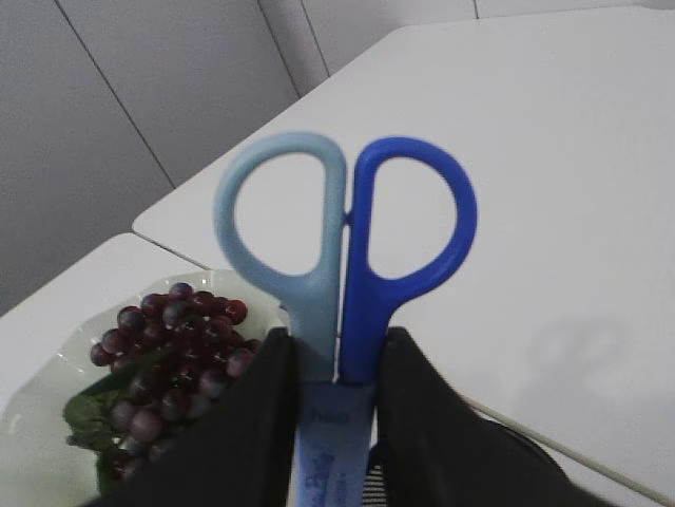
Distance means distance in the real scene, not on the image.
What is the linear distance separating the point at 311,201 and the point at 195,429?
1.648 feet

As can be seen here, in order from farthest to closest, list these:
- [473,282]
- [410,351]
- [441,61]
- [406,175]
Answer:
[441,61], [406,175], [473,282], [410,351]

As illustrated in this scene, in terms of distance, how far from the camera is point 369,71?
0.833 meters

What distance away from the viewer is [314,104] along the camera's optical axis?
0.808 meters

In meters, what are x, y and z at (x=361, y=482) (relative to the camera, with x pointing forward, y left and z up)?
(0.121, -0.005, -0.058)

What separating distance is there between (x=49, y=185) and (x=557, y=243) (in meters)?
0.919

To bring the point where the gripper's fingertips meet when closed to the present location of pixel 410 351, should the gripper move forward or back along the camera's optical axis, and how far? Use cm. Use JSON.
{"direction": "back", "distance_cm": 1.9}

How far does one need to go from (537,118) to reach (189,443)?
53.4cm

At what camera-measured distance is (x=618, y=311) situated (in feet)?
1.067

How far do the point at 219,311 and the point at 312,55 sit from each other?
96.8cm

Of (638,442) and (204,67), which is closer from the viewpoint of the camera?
(638,442)

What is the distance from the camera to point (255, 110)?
1.274 m

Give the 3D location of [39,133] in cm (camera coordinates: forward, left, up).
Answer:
(94.5, 54.4, 18.1)

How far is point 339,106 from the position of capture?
763mm

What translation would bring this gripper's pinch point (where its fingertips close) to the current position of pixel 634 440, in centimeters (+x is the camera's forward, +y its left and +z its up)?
(14.1, -14.9, -7.9)

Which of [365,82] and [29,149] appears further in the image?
[29,149]

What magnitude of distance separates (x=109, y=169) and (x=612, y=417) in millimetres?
1005

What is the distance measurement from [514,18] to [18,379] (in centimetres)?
78.4

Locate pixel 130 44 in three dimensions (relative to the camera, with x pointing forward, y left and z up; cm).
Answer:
(102.5, 41.2, 37.1)

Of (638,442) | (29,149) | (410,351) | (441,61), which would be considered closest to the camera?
(410,351)

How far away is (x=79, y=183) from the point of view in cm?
100.9

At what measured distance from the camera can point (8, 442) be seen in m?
0.359

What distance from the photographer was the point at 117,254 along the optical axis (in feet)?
2.122

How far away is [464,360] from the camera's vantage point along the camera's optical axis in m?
0.338

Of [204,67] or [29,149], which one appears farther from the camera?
[204,67]

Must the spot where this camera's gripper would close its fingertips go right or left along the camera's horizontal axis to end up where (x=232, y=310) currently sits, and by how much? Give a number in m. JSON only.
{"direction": "left", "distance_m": 0.078}

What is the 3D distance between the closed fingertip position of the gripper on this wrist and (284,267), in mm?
376
